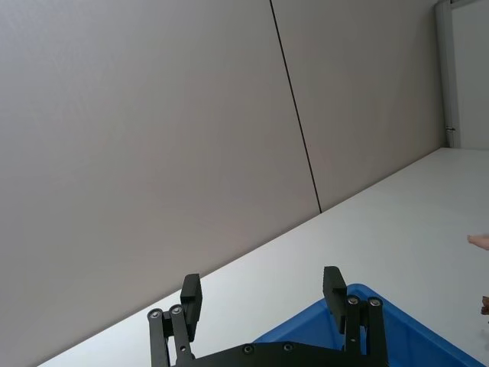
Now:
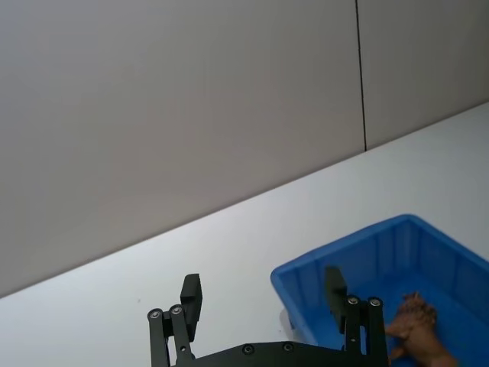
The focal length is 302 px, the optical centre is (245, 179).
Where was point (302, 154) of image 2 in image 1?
[257, 223]
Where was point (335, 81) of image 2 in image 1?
[281, 151]
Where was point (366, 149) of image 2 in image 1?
[321, 210]
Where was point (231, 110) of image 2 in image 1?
[180, 188]
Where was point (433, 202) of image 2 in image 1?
[386, 263]
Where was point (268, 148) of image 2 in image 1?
[222, 221]
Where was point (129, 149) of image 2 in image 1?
[73, 238]
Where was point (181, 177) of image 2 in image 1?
[132, 261]
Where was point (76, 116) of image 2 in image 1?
[13, 210]
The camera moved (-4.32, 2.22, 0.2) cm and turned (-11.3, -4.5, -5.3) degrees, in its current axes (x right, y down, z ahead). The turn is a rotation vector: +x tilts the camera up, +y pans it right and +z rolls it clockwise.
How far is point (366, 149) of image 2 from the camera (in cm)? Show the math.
Match in image 1: (321, 210)
Lens distortion: small
Corrected for the turn = (321, 210) rotated by (11.3, 4.5, 5.3) degrees = (346, 158)
Disparity in x = 346 − 366 = -20 px
Pixels from centre = 346 − 245 = 101 px
Depth = (focal length × move right − pixels from centre × move ahead) ÷ disparity = (302 × (-4.32) − 101 × 0.2) ÷ (-20) = (-1304.64 − 20.2) ÷ (-20) = -1324.84 ÷ (-20) = 66.2 cm
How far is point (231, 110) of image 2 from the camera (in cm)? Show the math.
Match in image 1: (180, 188)
Lens distortion: small
Corrected for the turn = (180, 188) rotated by (11.3, 4.5, 5.3) degrees = (206, 123)
Disparity in x = 206 − 231 = -25 px
Pixels from centre = 206 − 245 = -39 px
Depth = (focal length × move right − pixels from centre × move ahead) ÷ disparity = (302 × (-4.32) − (-39) × 0.2) ÷ (-25) = (-1304.64 − (-7.8)) ÷ (-25) = -1296.84 ÷ (-25) = 51.9 cm
